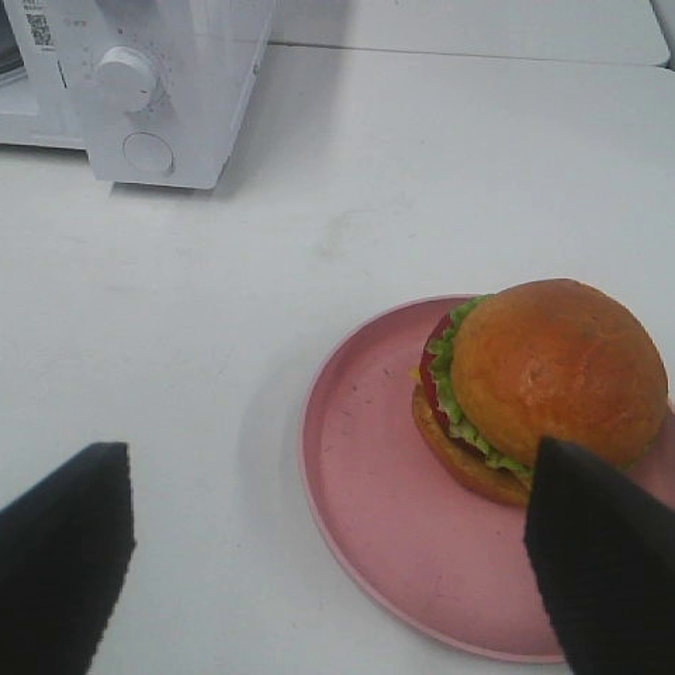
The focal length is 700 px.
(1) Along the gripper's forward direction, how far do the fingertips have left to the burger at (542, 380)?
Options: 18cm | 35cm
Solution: 18cm
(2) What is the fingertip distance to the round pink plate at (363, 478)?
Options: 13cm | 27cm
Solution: 27cm
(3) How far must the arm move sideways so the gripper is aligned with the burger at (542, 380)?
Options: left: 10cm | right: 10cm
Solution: right: 10cm
